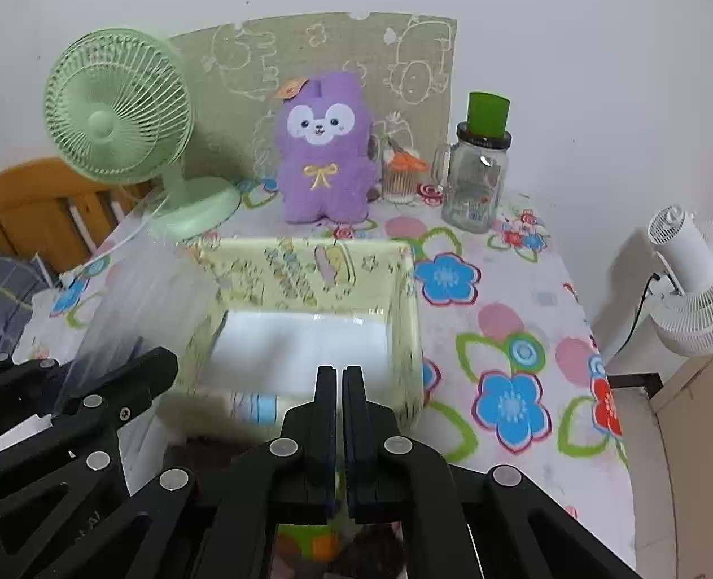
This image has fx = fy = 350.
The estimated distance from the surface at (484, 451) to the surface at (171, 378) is 24 centimeters.
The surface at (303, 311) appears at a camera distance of 34 centimeters.
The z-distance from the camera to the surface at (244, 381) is 30 centimeters.
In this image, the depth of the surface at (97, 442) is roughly 8 centimeters.
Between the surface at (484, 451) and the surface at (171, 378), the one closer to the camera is the surface at (171, 378).
